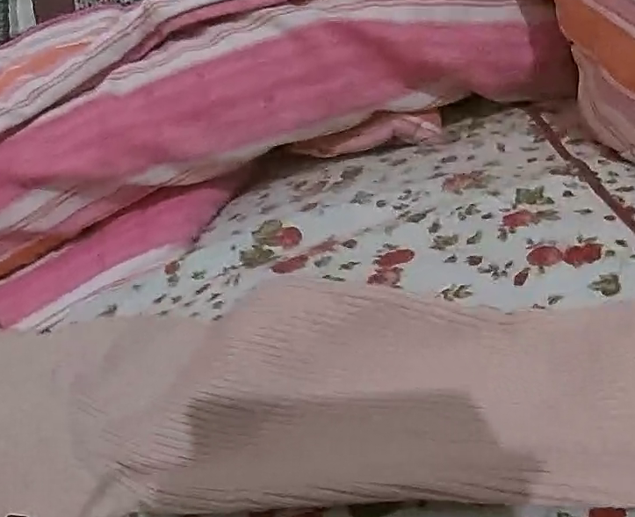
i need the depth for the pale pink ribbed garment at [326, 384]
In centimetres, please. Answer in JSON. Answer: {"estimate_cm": 20}
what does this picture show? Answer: A pale ribbed cloth lies on a floral sheet, with pink, white and orange striped fabric bunched up behind it.
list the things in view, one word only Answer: Fabrics
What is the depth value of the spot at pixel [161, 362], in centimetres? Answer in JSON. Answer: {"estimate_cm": 27}
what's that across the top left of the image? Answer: pink and white striped fabric
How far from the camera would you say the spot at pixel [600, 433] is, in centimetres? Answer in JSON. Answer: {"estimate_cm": 15}
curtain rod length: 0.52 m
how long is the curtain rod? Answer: The curtain rod is 0.52 m long.
